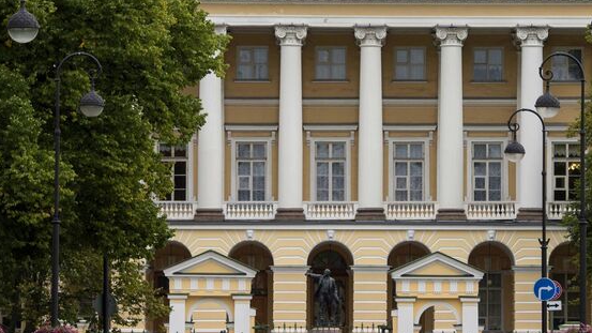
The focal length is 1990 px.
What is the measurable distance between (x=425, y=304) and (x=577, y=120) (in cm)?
1396

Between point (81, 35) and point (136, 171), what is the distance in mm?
3663

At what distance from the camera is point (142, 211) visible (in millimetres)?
47112

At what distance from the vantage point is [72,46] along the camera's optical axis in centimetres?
4395

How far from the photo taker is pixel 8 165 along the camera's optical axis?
4190 cm

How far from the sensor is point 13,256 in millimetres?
45886

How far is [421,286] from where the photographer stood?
215ft

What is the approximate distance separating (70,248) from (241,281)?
17.6 metres

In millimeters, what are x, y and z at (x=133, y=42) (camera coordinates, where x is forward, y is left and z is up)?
(44280, 3621, 2764)

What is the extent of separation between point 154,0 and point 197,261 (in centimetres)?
2111

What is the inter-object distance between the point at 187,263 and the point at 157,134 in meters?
18.1

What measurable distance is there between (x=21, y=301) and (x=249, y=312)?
7.80 m

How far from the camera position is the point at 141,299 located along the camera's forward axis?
211 ft

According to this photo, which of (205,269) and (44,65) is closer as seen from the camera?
(44,65)

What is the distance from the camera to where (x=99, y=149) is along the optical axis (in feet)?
147

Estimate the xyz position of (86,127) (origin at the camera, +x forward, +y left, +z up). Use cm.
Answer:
(4499, 474, 87)

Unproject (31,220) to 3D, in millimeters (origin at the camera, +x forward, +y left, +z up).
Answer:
(42668, 5656, -1144)

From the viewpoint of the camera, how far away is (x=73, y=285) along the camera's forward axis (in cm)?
6221

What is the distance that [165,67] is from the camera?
4750 cm
